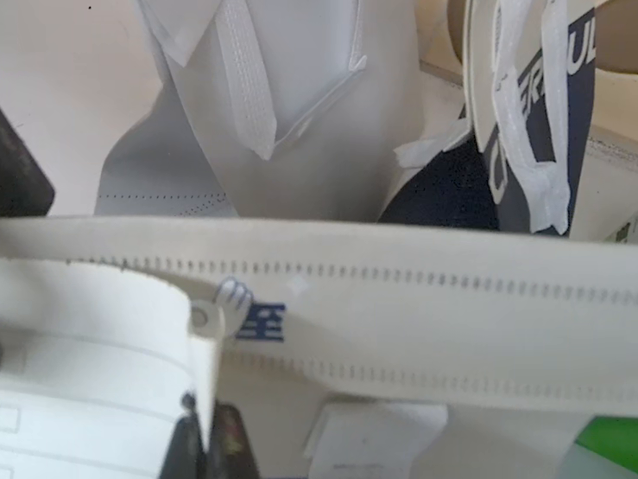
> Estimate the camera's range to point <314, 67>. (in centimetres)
Roughly 31.1 cm from the viewpoint.
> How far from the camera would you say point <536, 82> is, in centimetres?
Roughly 28.1 cm.
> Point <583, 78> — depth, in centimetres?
It's 31.0 cm away.
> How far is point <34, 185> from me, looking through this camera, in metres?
Around 0.103 m.
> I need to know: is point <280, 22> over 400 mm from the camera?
no
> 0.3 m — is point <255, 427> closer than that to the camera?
yes
